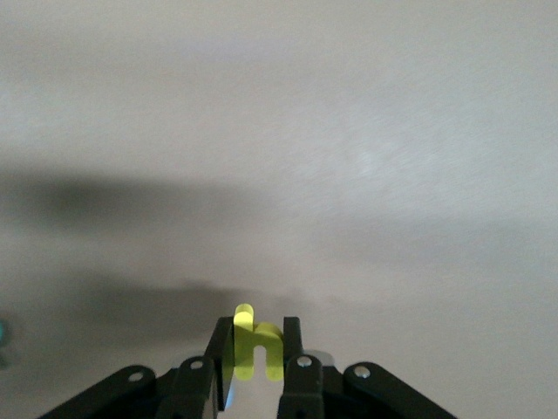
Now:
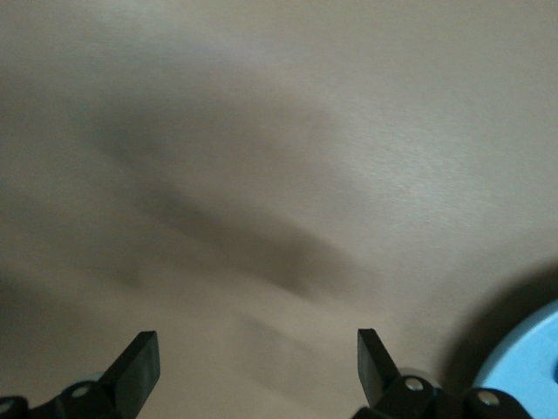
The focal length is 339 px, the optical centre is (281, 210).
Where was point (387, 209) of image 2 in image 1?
[547, 119]
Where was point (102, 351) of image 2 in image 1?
[353, 358]
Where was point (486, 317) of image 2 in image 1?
out of view
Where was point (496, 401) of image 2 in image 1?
on the gripper
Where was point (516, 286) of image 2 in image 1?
out of view
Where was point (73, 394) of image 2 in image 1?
on the gripper
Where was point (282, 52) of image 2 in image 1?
[421, 28]
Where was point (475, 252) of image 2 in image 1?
out of view
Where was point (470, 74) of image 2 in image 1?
out of view
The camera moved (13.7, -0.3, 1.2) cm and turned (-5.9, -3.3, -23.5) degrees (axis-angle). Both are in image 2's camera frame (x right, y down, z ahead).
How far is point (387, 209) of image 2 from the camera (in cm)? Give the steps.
Match in image 1: (547, 119)
Lens distortion: small
With the camera's turn undone = (547, 119) rotated by (5.9, 3.3, 23.5) degrees = (607, 203)
Disparity in x = 607 − 387 = 220 px
Pixels from centre = 607 − 281 = 326 px
Depth = (focal length × move right − pixels from centre × move ahead) ÷ disparity = (339 × 13.7 − 326 × 1.2) ÷ 220 = (4644.3 − 391.2) ÷ 220 = 4253.1 ÷ 220 = 19.3 cm
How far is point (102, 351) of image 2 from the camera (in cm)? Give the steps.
Match in image 1: (353, 358)
Lens distortion: small
With the camera's turn undone = (353, 358) rotated by (5.9, 3.3, 23.5) degrees = (313, 339)
Disparity in x = 313 − 102 = 211 px
Pixels from centre = 313 − 281 = 32 px
Depth = (focal length × move right − pixels from centre × move ahead) ÷ disparity = (339 × 13.7 − 32 × 1.2) ÷ 211 = (4644.3 − 38.4) ÷ 211 = 4605.9 ÷ 211 = 21.8 cm
